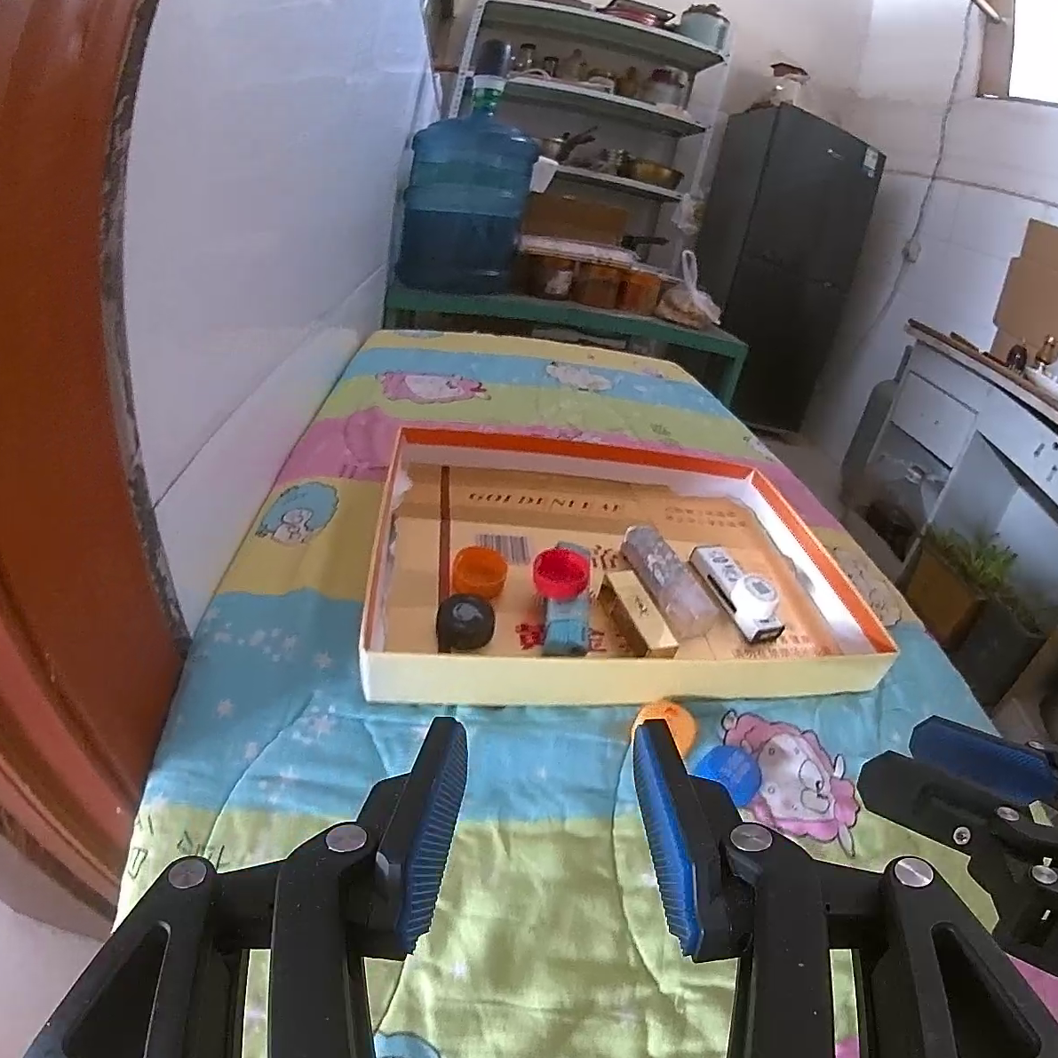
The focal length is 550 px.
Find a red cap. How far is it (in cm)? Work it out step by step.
Pixel: (561, 573)
Edge pixels: (533, 573), (590, 573)
Size in the image = 590 - 533 = 57 px
Real size ≈ 3.1 cm
Distance = focal length × real size / size in the image = 550 × 3.1 / 57 = 29.9 cm
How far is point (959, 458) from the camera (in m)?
1.137
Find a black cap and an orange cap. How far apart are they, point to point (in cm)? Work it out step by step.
Black cap: at (463, 617), depth ≈ 27.0 cm
Orange cap: at (477, 569), depth ≈ 30.1 cm
Gap in the image plane ≈ 2.5 cm
Depth gap = 30.1 - 27.0 = 3.1 cm
Straight-line distance = √(gap in the image plane² + depth gap²) = √(2.5² + 3.1²) = 4.0 cm
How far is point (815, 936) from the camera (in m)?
0.055
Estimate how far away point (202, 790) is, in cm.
17.9
